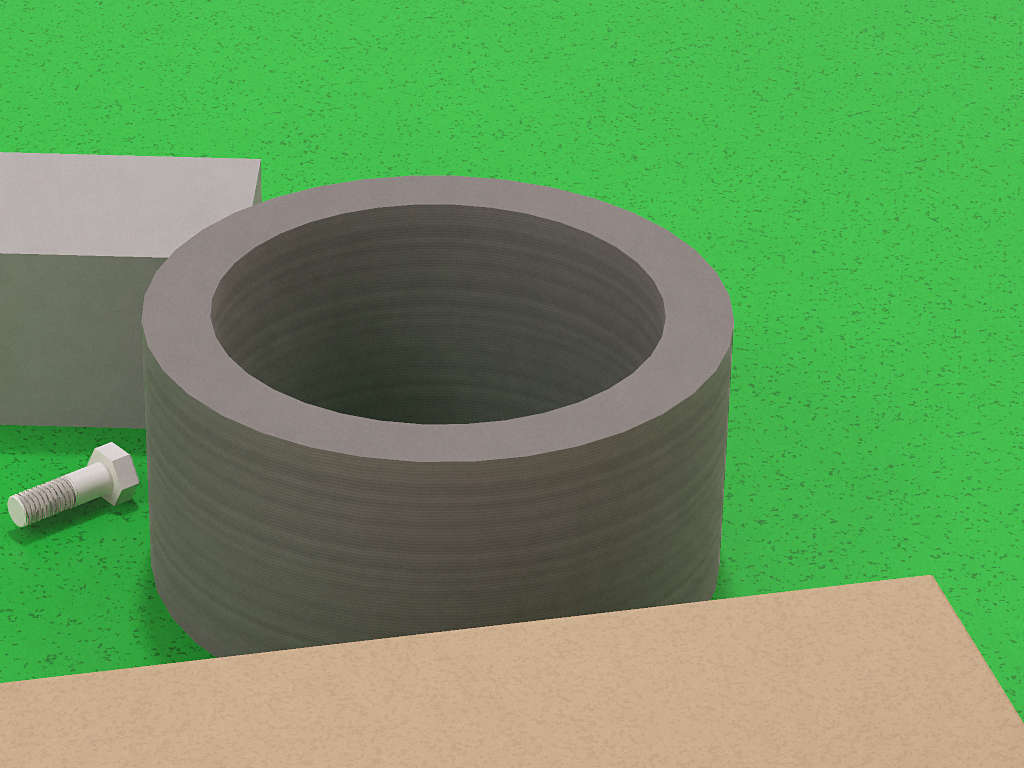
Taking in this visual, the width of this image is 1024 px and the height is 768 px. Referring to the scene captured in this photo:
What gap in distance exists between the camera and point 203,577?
56.6 cm

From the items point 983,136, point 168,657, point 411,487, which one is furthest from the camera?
point 983,136

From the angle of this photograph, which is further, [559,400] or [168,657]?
[559,400]

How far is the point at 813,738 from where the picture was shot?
493 millimetres

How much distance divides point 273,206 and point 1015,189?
18.9cm

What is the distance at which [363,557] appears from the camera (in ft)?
1.786

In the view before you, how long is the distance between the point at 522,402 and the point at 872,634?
0.126 meters

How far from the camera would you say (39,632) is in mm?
577

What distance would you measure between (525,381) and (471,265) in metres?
0.024

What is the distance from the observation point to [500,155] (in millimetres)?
735

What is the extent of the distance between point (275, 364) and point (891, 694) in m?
0.153

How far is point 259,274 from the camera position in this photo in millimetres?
598

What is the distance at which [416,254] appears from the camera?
61.5cm

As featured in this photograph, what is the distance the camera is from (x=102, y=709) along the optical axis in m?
0.496

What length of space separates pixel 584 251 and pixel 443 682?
12.3 centimetres

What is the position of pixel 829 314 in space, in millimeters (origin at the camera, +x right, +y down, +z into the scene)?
(62, -14, 677)

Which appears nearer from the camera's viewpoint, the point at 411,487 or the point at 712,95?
the point at 411,487

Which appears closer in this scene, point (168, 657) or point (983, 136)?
point (168, 657)

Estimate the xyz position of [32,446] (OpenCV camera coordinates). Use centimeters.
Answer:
(-8.7, 1.1, 62.8)

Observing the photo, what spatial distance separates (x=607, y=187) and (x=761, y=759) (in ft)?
0.830

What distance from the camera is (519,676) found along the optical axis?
50.5cm

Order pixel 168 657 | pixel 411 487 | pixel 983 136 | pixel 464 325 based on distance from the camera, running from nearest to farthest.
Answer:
1. pixel 411 487
2. pixel 168 657
3. pixel 464 325
4. pixel 983 136

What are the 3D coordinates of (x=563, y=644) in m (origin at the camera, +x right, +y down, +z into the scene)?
(0.008, 0.039, 0.513)
